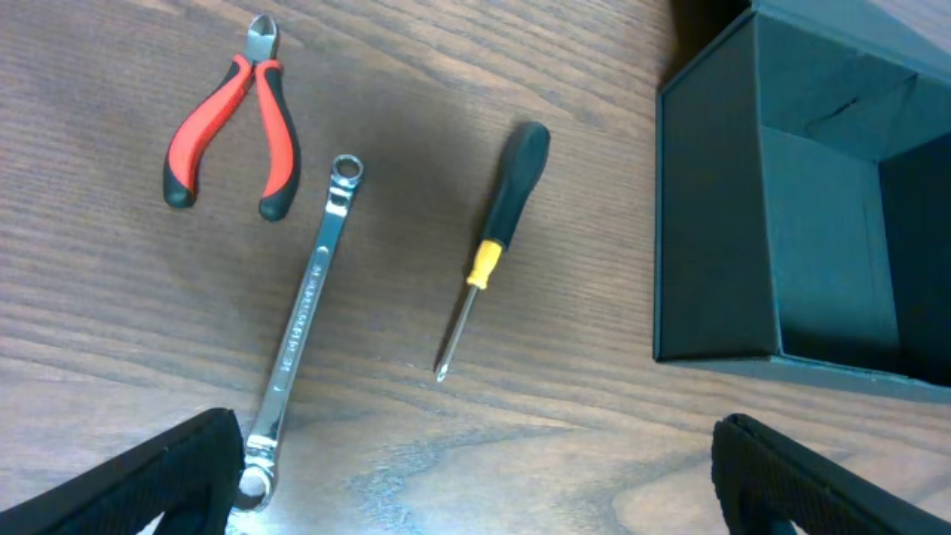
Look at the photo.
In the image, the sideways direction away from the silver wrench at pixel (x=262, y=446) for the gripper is right.
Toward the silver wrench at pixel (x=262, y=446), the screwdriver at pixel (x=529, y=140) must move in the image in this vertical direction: down.
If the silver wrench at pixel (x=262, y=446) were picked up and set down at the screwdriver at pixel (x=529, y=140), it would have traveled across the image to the right.
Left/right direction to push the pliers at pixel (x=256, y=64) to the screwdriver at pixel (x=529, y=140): right.
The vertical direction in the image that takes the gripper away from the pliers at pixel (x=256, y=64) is down.
